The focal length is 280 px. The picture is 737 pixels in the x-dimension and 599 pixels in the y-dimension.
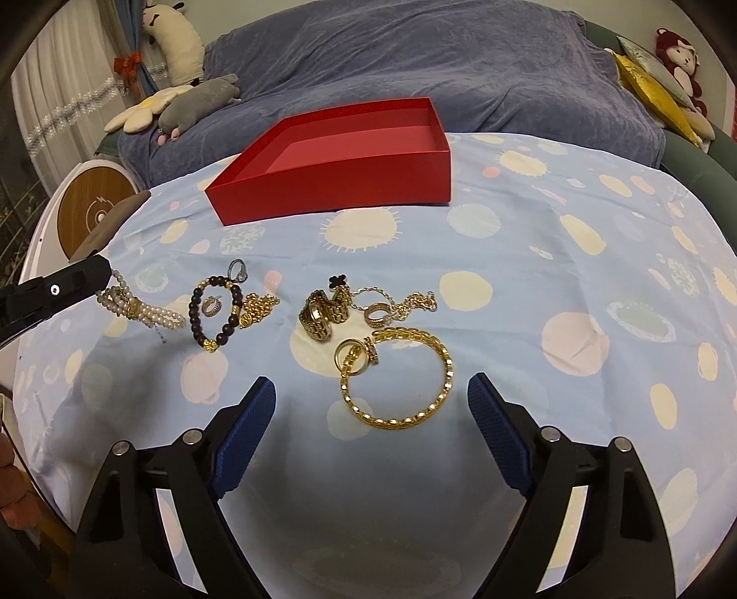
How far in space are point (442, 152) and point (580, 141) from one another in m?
0.80

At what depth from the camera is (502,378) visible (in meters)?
0.13

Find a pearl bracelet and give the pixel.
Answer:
(143,311)

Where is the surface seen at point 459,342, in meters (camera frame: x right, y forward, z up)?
(0.051, 0.153, -0.024)

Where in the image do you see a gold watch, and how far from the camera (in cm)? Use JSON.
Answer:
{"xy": [323, 314], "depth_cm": 16.8}

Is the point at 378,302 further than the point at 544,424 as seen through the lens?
Yes

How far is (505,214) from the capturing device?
21.9 cm

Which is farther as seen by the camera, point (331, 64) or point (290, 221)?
point (331, 64)

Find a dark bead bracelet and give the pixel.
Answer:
[217, 318]

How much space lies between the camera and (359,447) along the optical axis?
12.4 centimetres

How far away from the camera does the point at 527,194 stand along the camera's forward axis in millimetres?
232

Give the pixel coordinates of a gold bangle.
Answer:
(406,378)

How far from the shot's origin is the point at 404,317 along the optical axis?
16.9 cm

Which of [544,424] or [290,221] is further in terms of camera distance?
[290,221]

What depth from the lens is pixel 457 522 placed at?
0.09 m

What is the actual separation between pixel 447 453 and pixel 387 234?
0.536 ft

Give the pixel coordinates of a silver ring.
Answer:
[238, 271]

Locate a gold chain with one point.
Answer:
(258,310)

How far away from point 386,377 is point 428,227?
129 mm

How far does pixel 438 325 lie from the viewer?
0.16 m

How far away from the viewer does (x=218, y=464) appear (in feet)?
0.20

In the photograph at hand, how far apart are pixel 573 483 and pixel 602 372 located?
113 mm

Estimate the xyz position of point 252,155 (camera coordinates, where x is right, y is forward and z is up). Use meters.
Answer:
(-0.152, 0.313, 0.188)
